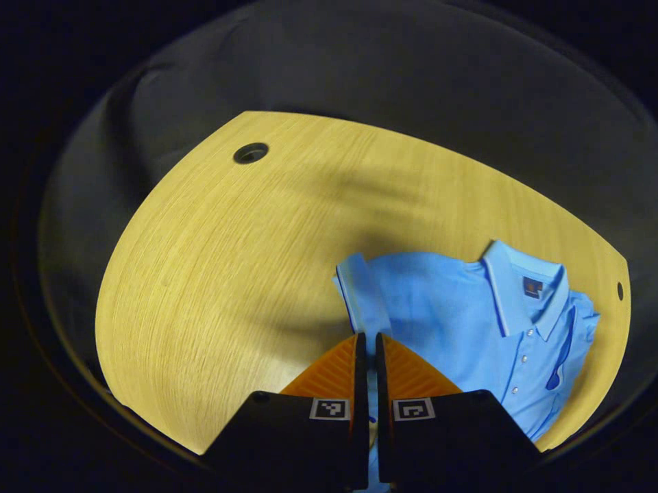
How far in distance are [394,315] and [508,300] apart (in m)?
0.13

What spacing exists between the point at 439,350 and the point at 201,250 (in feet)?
0.88

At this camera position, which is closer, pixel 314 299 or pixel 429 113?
pixel 314 299

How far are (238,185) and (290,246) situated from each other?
0.416ft

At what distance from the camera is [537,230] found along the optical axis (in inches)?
8.39

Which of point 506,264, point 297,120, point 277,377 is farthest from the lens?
point 297,120

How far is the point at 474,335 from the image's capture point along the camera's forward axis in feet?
0.53

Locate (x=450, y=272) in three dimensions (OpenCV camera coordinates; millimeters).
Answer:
(120, 30, 193)

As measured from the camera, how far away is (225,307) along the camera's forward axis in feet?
0.62

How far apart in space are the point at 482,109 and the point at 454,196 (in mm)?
160

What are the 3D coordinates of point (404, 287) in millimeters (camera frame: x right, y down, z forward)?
(67, 43, 185)

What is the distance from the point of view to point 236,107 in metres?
0.35

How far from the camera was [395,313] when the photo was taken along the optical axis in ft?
0.57

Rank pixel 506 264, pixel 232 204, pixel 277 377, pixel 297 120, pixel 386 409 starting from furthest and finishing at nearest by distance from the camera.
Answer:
1. pixel 297 120
2. pixel 232 204
3. pixel 506 264
4. pixel 277 377
5. pixel 386 409

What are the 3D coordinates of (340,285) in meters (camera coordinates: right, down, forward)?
(0.009, 0.038, 0.186)

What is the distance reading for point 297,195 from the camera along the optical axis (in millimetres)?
244

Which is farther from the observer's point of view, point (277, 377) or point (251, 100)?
point (251, 100)

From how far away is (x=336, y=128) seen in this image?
11.98 inches

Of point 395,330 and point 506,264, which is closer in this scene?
point 395,330

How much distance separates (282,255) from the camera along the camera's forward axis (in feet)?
0.70

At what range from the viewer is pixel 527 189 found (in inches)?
9.80

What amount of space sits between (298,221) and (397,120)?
0.819 feet

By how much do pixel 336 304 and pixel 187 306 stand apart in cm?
16.1
